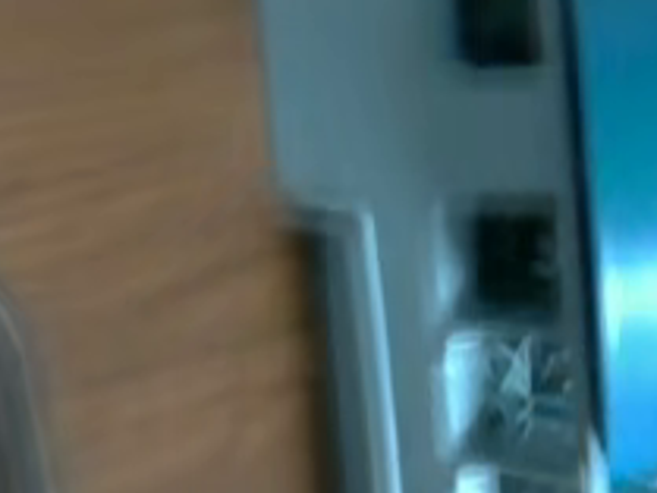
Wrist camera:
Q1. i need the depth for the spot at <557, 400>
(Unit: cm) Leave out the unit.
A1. 28.2

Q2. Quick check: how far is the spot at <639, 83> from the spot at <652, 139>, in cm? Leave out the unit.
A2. 1.5

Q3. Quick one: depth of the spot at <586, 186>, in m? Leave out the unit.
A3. 0.254

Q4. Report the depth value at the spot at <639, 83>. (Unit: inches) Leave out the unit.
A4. 10.0

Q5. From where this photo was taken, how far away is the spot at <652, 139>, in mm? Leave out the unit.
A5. 255

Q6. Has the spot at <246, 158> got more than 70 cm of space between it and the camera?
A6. no

